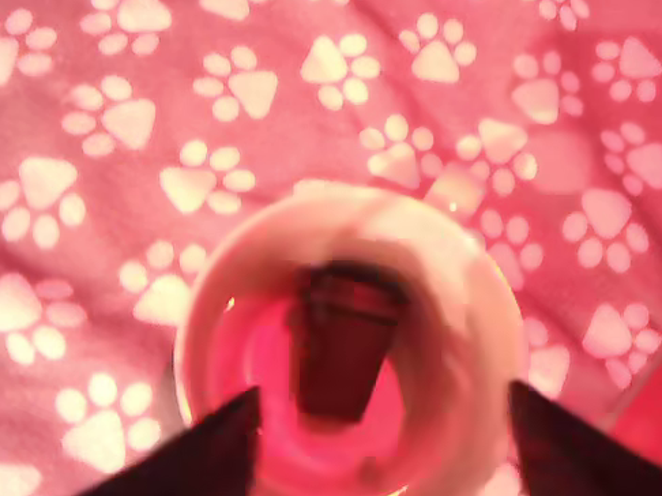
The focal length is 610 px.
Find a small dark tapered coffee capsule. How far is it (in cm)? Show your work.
Position in the image: (343, 342)
Edges: (306, 415), (366, 265)
Span in the image = √((366 - 306)² + (415 - 265)²) = 162 px
Real span ≈ 5.2 cm
Depth = focal length · real span / span in the image = 610 · 5.2 / 162 = 19.6 cm
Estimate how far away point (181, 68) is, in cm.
23.9
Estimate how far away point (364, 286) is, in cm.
19.1
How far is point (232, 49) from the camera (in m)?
0.245
